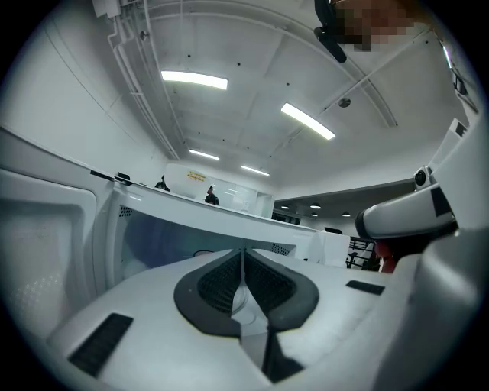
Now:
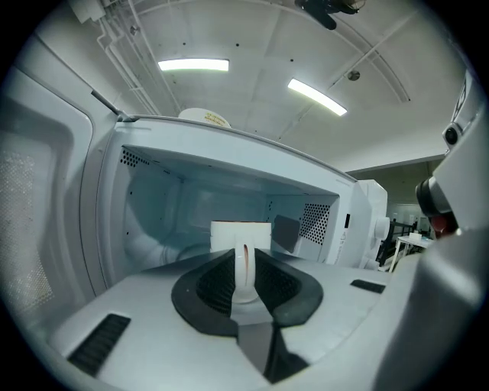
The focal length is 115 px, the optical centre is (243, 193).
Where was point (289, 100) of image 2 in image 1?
[281, 122]
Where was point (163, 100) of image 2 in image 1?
[161, 108]
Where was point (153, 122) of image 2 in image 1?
[144, 190]
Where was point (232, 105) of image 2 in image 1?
[227, 121]
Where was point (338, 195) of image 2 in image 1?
[295, 246]
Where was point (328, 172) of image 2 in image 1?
[286, 229]
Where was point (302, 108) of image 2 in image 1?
[293, 131]
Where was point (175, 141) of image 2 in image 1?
[162, 210]
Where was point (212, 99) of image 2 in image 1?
[209, 114]
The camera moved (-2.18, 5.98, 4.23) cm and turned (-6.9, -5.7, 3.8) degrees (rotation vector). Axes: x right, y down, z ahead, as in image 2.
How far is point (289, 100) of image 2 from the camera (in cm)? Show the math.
Same point in image 1: (281, 122)
Lens distortion: too large to triangulate
Depth by eye ≈ 248.9 cm
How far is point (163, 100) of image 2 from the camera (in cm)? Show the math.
Same point in image 1: (161, 108)
Lens distortion: too large to triangulate
Depth by eye ≈ 244.1 cm
